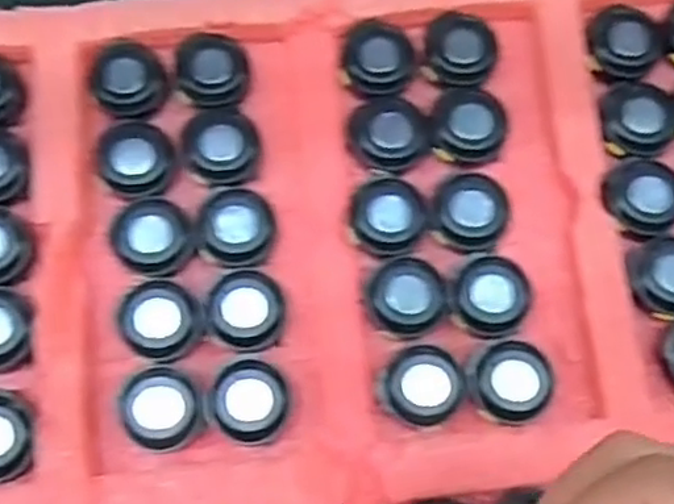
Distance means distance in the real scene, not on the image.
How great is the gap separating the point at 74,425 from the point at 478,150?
174 mm

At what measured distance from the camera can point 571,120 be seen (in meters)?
0.316

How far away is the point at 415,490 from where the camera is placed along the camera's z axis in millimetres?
279

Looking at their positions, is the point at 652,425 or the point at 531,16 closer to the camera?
the point at 652,425

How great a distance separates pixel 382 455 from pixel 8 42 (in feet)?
0.691

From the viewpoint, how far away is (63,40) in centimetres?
31.9

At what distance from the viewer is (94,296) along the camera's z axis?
0.985 feet

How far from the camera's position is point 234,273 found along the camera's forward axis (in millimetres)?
298

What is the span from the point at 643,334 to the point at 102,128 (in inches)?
8.43

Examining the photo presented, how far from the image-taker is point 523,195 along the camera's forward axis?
313 millimetres

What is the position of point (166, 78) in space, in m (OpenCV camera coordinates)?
(-0.065, -0.066, 0.318)

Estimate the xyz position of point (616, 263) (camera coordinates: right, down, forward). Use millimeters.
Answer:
(102, 4, 300)

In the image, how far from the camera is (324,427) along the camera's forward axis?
290 mm

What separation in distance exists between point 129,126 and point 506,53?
5.84 inches

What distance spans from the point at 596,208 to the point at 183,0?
17.6 centimetres

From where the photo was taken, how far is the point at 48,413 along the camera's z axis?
0.285 meters

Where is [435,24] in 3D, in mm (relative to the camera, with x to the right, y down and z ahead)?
(38, -89, 323)

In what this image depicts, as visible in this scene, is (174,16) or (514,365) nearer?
(514,365)

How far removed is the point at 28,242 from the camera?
0.989 ft

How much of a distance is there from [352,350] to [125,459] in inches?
3.44
